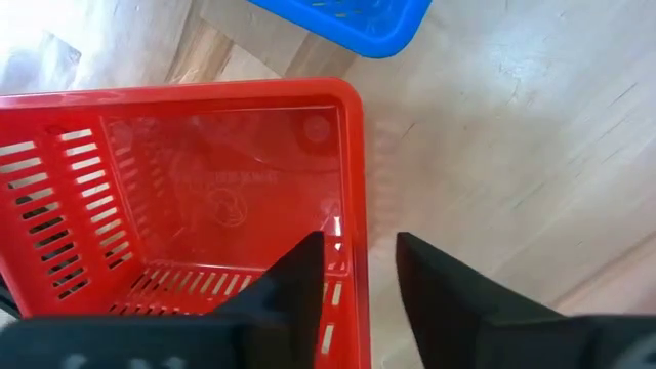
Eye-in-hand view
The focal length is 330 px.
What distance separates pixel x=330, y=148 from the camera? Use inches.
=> 6 in
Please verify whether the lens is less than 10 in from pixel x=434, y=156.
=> yes
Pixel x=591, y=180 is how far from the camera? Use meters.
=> 0.14 m
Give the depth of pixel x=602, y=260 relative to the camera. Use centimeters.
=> 15 cm
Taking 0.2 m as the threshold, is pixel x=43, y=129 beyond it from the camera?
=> no
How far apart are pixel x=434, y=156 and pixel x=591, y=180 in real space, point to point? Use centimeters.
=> 7 cm
